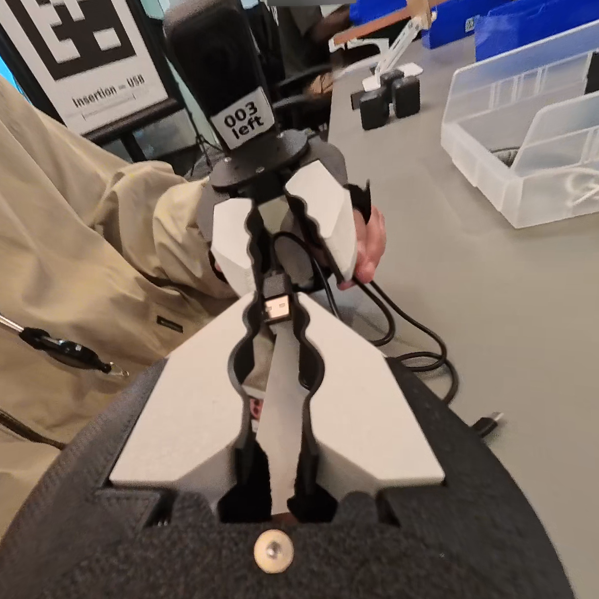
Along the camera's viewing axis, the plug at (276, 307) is 5.6 inches out.
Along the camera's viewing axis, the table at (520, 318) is 9.6 inches out.
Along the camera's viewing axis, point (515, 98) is 16.7 inches out.
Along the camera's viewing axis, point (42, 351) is 9.1 inches out.
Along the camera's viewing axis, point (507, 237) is 12.5 inches out.
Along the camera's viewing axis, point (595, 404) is 7.2 inches out.
